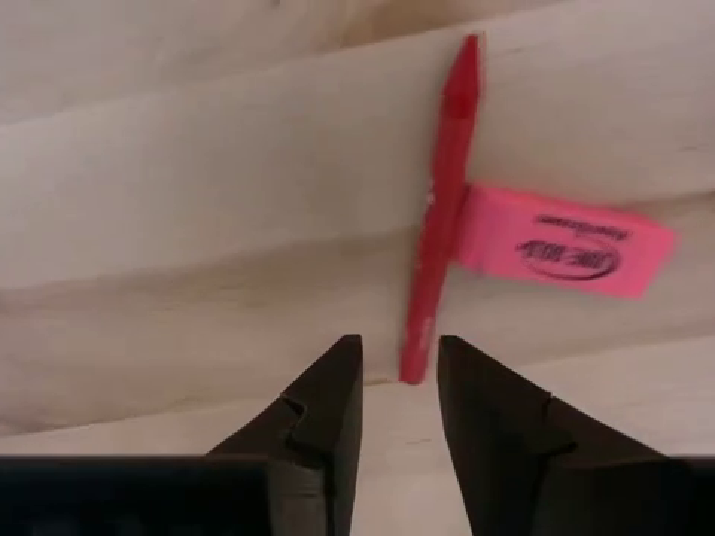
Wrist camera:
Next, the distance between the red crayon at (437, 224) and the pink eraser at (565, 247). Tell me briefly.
Roughly 0.030m in a straight line.
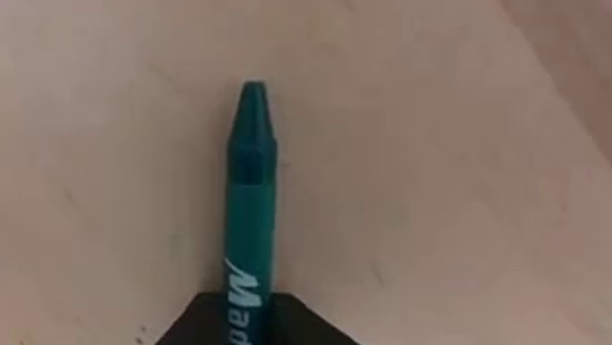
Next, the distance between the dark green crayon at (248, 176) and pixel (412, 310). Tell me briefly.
Roughly 0.037m in a straight line.
